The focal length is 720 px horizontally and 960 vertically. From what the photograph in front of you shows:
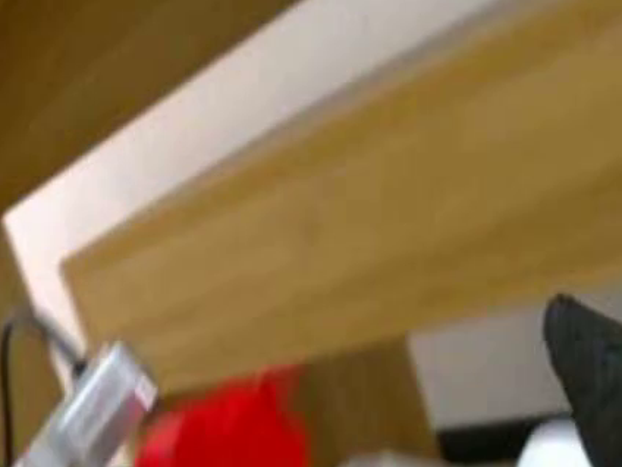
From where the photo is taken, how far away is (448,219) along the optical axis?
0.336 metres

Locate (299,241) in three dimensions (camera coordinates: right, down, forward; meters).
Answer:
(-0.007, 0.004, 0.384)

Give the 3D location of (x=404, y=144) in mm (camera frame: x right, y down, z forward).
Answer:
(41, -30, 340)

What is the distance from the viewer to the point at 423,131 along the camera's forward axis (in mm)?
333

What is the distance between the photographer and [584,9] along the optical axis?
29.0cm

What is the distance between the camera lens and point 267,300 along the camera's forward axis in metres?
0.405

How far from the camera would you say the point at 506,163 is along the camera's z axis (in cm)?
31.7

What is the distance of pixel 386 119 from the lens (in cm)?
34.1

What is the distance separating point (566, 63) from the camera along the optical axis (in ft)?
0.973

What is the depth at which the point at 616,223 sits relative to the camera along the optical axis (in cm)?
29.9

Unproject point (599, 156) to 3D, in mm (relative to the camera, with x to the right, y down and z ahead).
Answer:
(109, -21, 297)

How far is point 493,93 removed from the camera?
1.029 feet
